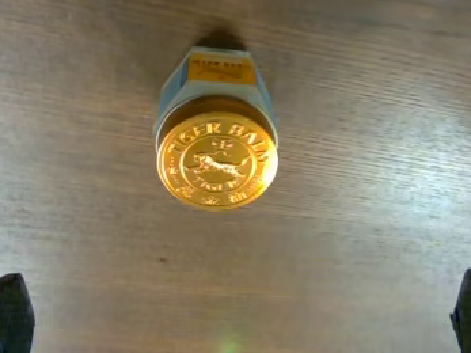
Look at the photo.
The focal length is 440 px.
**Question:** relative position of the container at [215, 126] wrt fingertips in gripper coords
Answer in cm. Roughly is fine.
**Answer:** left by 1 centimeter, up by 2 centimeters, forward by 5 centimeters

